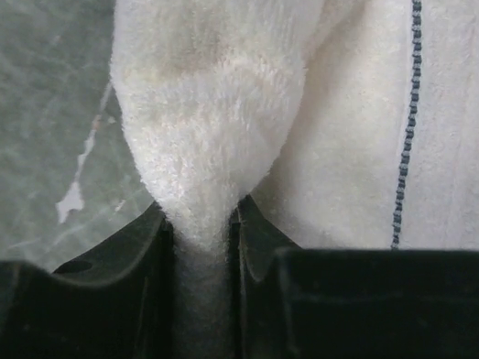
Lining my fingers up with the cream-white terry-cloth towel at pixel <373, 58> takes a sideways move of 4.9 cm right.
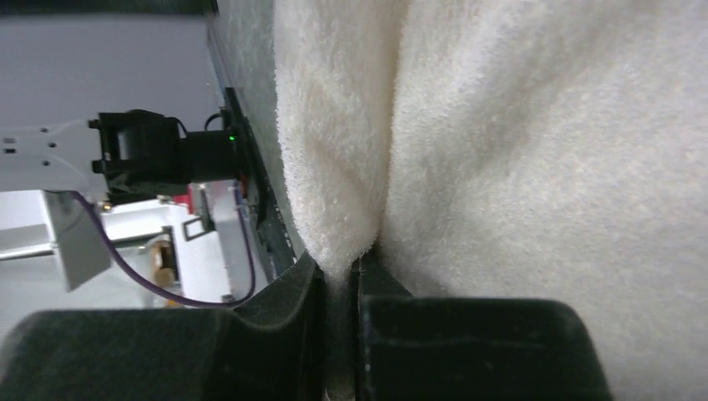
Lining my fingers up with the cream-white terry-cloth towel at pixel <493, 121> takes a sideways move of 3.7 cm right.
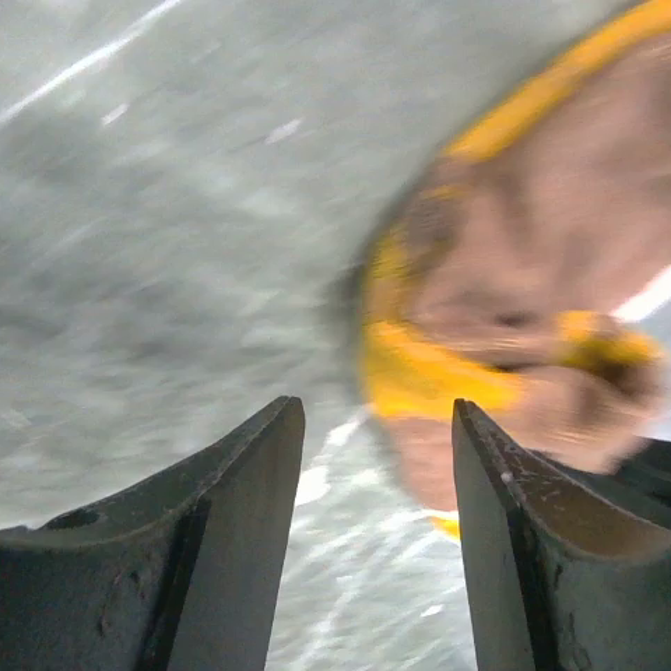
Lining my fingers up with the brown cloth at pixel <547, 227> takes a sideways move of 5.0 cm right.
